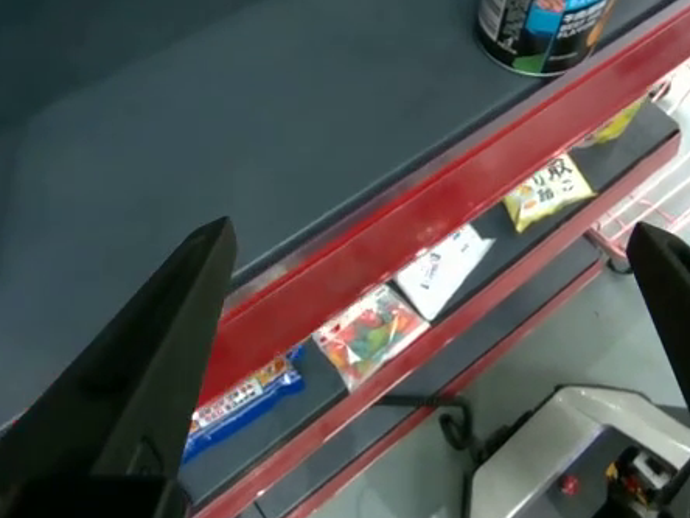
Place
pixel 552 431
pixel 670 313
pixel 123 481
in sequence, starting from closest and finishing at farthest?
pixel 123 481 < pixel 670 313 < pixel 552 431

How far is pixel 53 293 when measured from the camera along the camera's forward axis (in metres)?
0.225

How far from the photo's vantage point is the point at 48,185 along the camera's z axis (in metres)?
0.250

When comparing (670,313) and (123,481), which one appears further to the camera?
(670,313)

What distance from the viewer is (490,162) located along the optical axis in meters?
0.250

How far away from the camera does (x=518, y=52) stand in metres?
0.251

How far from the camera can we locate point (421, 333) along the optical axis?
2.071 ft

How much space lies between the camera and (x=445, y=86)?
0.840 feet

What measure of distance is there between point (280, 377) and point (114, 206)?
1.252 feet

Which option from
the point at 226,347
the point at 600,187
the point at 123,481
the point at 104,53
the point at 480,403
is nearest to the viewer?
the point at 123,481

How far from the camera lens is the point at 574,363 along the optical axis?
1.112m

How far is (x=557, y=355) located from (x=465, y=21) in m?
1.002

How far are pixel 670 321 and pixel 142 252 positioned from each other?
0.665 ft

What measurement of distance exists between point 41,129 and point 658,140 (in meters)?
0.788

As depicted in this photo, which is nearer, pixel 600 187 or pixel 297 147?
pixel 297 147

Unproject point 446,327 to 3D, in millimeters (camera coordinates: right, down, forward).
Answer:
(132, 89, 647)

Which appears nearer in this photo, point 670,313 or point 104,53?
point 670,313

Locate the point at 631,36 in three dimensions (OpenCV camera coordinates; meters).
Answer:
(0.154, -0.119, 0.258)

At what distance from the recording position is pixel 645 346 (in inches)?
44.28

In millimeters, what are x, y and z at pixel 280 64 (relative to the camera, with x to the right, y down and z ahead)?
(-33, -102, 271)

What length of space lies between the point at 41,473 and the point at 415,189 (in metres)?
0.191

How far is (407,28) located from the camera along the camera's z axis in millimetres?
276

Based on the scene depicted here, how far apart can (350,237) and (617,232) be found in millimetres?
1082
